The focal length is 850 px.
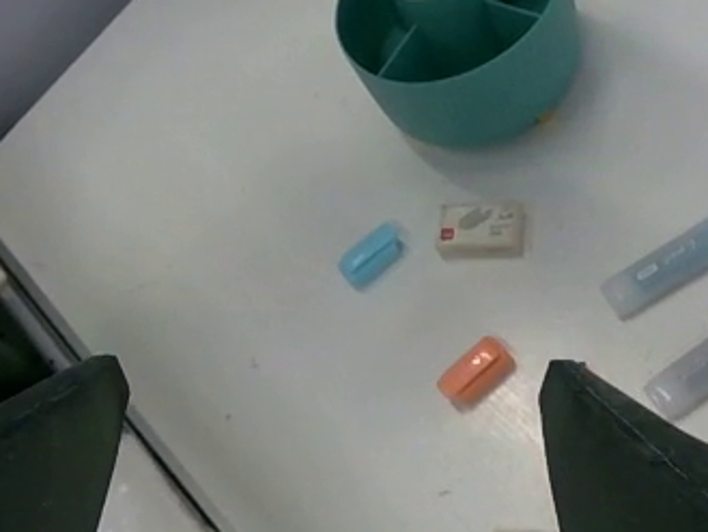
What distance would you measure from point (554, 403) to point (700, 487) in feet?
0.17

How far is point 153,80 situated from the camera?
0.75 m

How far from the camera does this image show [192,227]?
2.145 ft

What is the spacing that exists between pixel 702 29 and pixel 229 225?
35.8 cm

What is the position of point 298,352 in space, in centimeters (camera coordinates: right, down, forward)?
(-3.8, 5.8, 56.8)

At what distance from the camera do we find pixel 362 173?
610 millimetres

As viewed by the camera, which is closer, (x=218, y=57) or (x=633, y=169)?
(x=633, y=169)

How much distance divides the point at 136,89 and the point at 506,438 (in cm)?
46.3

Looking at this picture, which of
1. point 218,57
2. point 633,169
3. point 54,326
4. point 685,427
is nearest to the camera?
point 685,427

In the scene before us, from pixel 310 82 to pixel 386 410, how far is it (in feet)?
0.92

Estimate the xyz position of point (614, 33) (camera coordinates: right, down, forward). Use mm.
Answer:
(178, -159, 575)

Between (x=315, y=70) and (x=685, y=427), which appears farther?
(x=315, y=70)

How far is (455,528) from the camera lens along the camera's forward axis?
477 mm

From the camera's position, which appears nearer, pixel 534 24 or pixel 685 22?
pixel 534 24

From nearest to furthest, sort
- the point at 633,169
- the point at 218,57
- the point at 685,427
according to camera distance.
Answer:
the point at 685,427, the point at 633,169, the point at 218,57

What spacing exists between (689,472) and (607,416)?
0.067 ft

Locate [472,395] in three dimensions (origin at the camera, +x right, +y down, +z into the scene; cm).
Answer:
(7.0, 7.6, 49.9)

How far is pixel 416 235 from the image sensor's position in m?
0.57

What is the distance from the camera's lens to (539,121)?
56.7cm

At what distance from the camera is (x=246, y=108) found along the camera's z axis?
68.5 centimetres

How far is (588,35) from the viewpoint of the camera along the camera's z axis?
1.910 ft

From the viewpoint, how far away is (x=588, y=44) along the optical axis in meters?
0.58

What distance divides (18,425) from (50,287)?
615 mm
